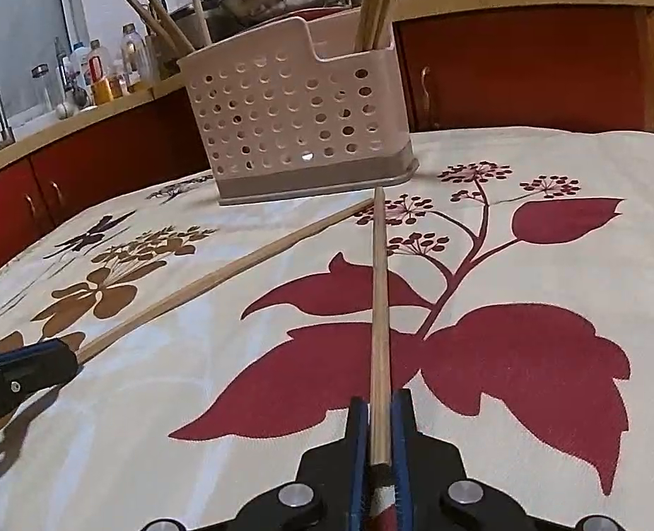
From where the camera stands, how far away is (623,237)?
0.593 feet

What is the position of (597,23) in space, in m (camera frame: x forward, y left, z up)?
(0.419, -0.337, 0.328)

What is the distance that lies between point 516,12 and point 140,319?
577mm

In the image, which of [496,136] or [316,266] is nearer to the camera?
[316,266]

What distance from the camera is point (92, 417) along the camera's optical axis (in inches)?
6.30

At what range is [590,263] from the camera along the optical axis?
0.553 ft

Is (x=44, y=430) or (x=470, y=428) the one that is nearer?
(x=470, y=428)

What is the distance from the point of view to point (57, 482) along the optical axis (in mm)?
129

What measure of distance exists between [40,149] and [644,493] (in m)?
1.084

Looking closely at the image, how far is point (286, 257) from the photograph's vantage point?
9.89 inches

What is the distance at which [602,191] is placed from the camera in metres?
0.234

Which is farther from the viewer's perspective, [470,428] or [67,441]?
[67,441]

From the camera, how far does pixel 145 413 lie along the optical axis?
15.5 centimetres

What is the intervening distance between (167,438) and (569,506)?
0.130 meters

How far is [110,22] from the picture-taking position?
4.456 ft

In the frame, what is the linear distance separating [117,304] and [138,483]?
0.522 ft

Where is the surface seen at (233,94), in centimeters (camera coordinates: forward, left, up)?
(33.1, 7.9, 14.0)

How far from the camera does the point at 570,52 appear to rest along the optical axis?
0.466 meters

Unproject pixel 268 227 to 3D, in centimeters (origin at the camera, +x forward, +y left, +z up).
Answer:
(30.6, 4.2, 2.7)

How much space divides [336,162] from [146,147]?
88.0cm

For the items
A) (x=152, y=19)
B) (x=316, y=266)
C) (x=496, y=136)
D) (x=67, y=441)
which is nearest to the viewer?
(x=67, y=441)

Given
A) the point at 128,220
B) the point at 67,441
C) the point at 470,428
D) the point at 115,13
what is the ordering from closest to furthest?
the point at 470,428, the point at 67,441, the point at 128,220, the point at 115,13

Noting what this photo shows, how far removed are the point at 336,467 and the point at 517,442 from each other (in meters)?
0.052
